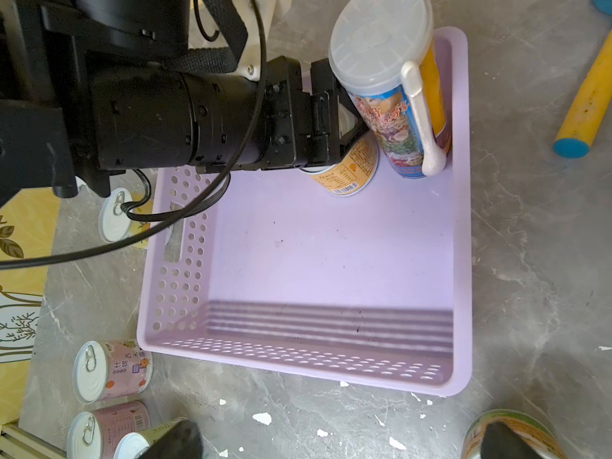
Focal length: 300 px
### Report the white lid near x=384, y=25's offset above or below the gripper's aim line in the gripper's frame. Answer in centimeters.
Up by 12.8 centimeters

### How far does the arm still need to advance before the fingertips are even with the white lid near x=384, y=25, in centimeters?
Approx. 16.9 centimeters

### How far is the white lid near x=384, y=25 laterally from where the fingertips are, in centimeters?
Right by 3.0 centimeters

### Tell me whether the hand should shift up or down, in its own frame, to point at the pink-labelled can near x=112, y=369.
Down

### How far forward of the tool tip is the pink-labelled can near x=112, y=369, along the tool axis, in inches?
Approx. 9.0 inches

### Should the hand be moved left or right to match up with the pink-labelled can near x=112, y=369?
Left

